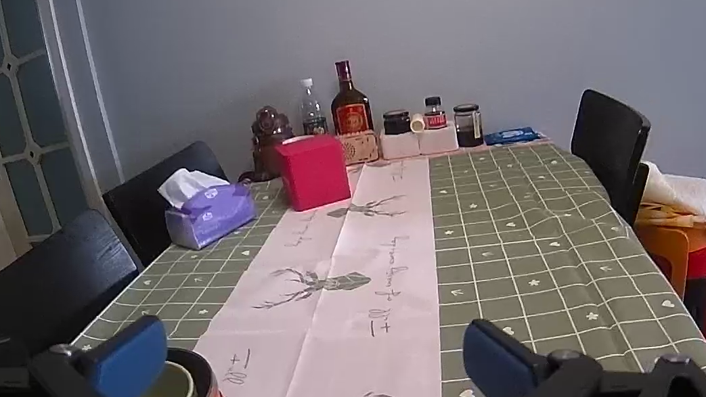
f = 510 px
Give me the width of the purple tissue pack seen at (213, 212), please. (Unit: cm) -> around 9.4 centimeters
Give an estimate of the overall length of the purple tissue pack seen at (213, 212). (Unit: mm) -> around 177 millimeters
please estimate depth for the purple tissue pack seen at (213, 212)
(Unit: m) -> around 0.945 meters
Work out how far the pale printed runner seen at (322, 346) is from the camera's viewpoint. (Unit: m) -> around 0.564 meters
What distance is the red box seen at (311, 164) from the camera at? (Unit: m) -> around 0.999 meters
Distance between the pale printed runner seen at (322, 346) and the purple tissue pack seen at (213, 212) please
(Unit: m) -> around 0.454 meters
